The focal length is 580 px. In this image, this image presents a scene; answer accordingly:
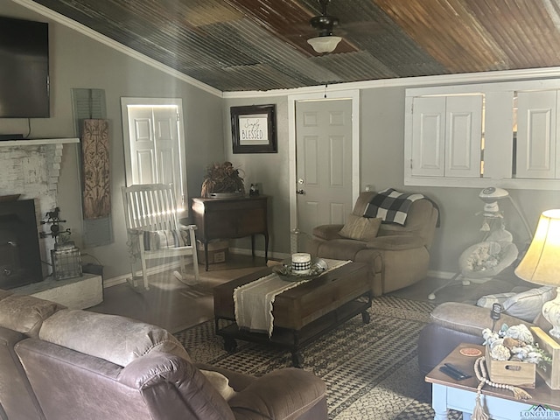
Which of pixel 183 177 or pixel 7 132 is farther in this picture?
pixel 183 177

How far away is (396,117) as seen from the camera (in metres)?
6.04

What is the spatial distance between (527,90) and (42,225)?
4.63 meters

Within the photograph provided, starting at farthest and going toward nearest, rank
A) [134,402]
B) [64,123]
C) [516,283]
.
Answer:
[64,123]
[516,283]
[134,402]

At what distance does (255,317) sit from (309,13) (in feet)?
8.14

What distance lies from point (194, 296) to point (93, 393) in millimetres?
3740

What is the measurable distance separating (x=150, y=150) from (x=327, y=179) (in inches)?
79.7

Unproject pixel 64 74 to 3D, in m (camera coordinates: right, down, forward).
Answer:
(-2.04, -1.28, 5.47)

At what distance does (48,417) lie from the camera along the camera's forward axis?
7.14ft

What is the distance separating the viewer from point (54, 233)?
5.36m

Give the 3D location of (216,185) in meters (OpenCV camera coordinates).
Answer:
(-0.73, -0.28, 6.61)

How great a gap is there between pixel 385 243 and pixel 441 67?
1.76 m

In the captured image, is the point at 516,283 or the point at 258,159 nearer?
the point at 516,283

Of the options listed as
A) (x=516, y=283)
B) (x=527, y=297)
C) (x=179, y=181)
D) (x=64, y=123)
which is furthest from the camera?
(x=179, y=181)

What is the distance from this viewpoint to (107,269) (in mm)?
6016

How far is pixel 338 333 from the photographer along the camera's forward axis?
4.43 m

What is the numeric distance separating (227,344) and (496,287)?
197cm

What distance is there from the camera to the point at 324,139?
6582 millimetres

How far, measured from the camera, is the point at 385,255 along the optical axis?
5.35m

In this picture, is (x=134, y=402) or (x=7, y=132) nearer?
(x=134, y=402)

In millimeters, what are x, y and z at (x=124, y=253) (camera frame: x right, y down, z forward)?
(-1663, 464, 6188)

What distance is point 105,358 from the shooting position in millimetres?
1872

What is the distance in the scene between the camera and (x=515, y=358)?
7.65ft
